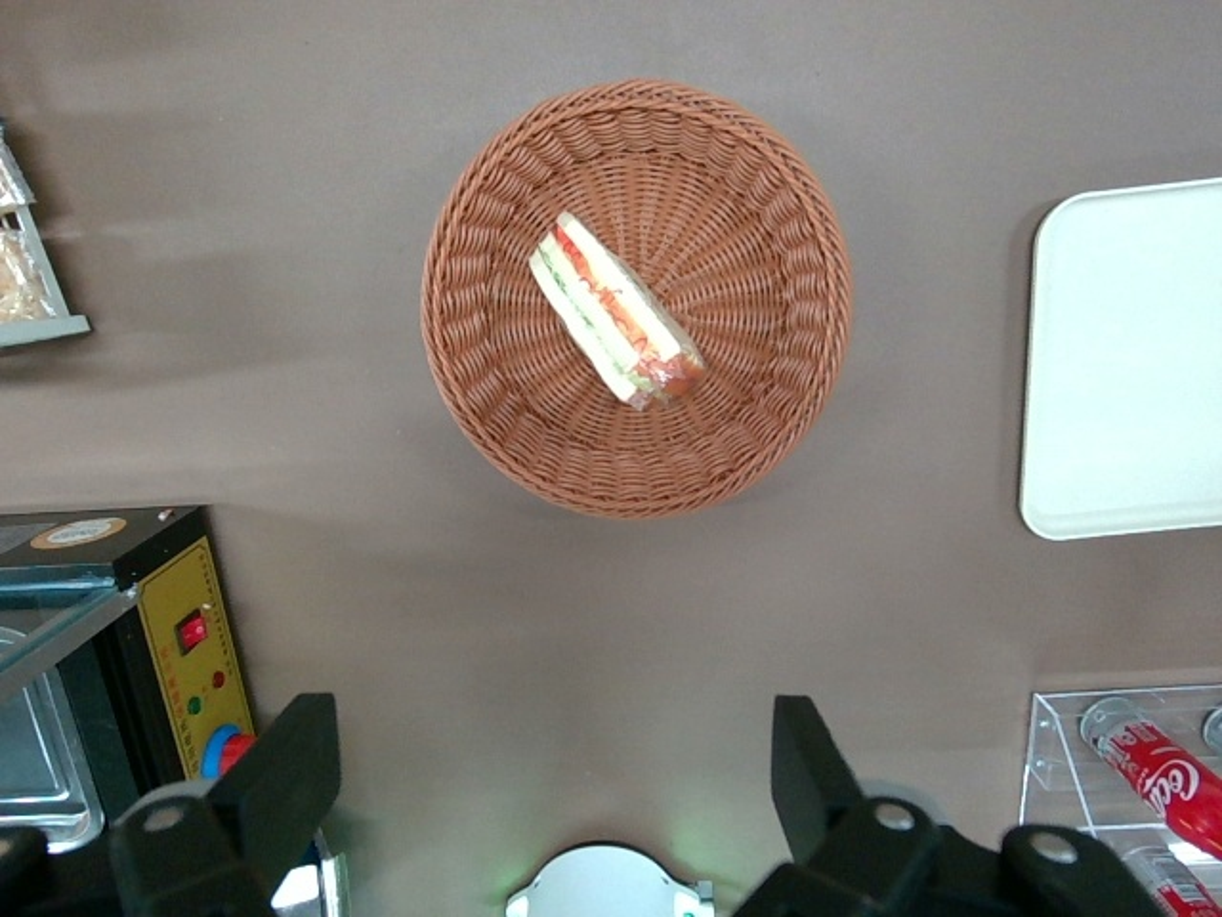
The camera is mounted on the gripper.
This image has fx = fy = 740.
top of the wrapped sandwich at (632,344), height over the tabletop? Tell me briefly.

It reaches 13.1 cm.

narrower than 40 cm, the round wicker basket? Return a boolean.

True

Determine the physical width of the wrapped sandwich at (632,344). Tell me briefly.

I'd say 5.6 cm.

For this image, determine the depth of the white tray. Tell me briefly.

I'd say 57.2 cm.

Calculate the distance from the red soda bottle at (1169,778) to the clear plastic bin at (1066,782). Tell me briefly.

It's about 12.6 cm.

